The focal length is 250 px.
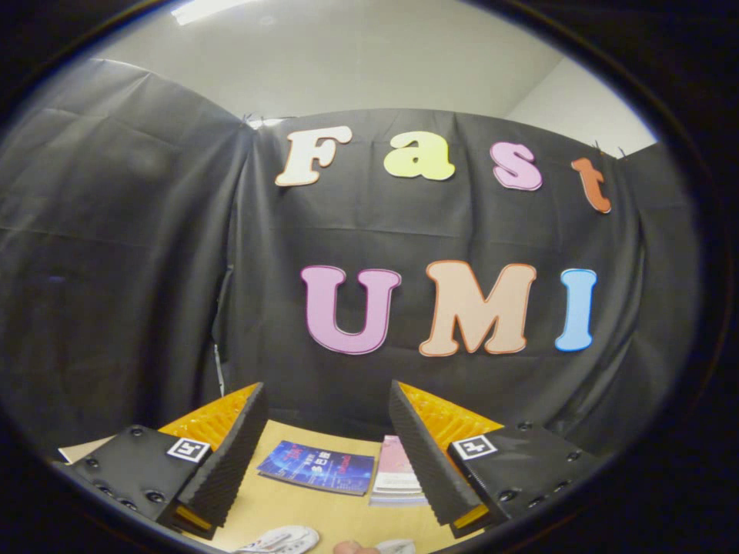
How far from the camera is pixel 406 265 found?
2.614 feet

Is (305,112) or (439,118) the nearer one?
(439,118)

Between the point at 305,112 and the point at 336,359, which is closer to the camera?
the point at 336,359

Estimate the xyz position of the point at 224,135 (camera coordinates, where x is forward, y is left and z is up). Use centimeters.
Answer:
(83.3, 62.6, 75.8)

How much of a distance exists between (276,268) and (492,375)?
865 millimetres

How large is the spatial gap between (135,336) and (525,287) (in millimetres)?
1236

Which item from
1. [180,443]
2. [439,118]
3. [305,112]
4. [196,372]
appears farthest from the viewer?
[305,112]

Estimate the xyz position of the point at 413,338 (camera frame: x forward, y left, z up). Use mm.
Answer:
(755, -141, -215)

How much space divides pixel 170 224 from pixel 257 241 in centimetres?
35.8

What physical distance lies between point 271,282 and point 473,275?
2.306 ft

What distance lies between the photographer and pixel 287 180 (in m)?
0.950

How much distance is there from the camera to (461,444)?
68 mm

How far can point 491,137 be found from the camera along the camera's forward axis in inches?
32.34

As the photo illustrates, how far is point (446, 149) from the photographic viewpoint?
0.856 m

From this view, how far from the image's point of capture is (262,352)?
83.7cm

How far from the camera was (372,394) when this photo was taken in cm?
75.4

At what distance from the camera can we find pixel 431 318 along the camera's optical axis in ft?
2.473

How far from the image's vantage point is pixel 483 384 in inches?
26.90

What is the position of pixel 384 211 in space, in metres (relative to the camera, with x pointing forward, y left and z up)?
(0.844, -0.056, 0.260)

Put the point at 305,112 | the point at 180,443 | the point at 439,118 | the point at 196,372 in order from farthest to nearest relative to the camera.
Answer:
the point at 305,112 > the point at 439,118 > the point at 196,372 > the point at 180,443

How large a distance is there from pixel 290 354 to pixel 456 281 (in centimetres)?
63.2

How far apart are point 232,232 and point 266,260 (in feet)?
0.712

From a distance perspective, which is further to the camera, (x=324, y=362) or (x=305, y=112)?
(x=305, y=112)
